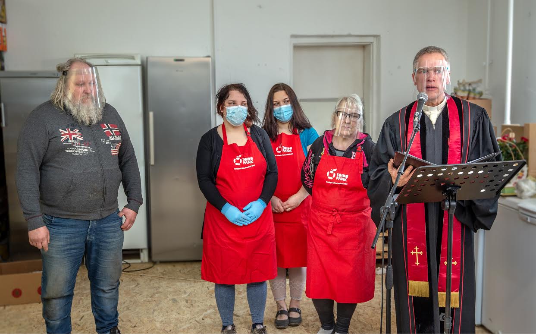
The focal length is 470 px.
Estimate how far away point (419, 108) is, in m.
1.680
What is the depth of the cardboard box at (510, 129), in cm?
300.0
